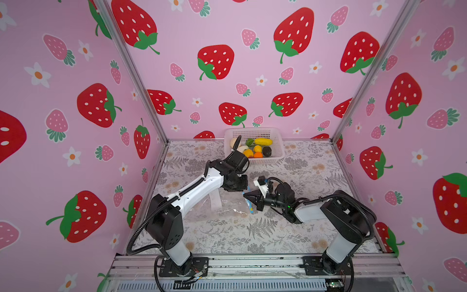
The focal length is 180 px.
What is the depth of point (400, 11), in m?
0.725
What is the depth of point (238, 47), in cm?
83.4
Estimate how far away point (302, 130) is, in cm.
121.8
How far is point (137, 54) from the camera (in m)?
0.843
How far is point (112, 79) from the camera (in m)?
0.774
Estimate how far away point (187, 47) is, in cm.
83.4
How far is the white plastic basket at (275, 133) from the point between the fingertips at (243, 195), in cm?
50.1
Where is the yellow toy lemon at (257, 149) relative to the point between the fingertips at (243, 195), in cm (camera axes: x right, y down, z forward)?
9.5, -22.9, 29.5
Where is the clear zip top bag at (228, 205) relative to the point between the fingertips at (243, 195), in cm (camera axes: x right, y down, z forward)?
-8.1, 7.7, 10.3
